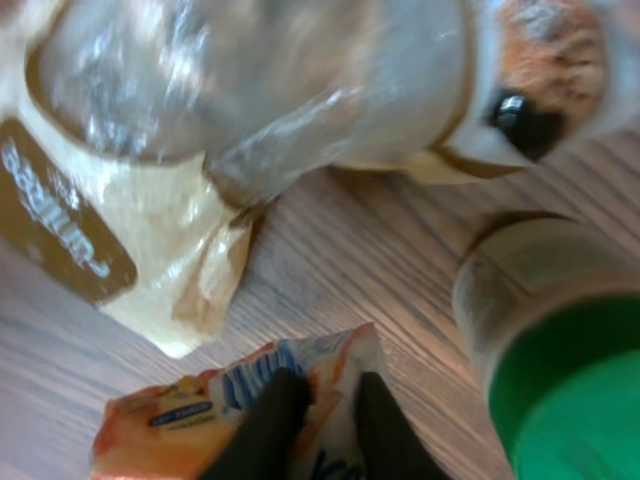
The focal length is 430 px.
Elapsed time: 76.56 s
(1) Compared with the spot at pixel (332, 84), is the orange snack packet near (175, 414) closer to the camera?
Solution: yes
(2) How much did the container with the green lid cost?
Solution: I can't tell from the photo.
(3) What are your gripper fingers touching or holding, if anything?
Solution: My dark fingers are at the orange and white packet, though I can't be sure whether they are gripping it.
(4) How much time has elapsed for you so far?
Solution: The elapsed time is 76.56 seconds.
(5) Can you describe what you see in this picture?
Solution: A slightly blurry close-up shows an orange and white packet near dark gripper fingers, a tan and clear plastic package, and a container with a green lid on a wood-grain surface.
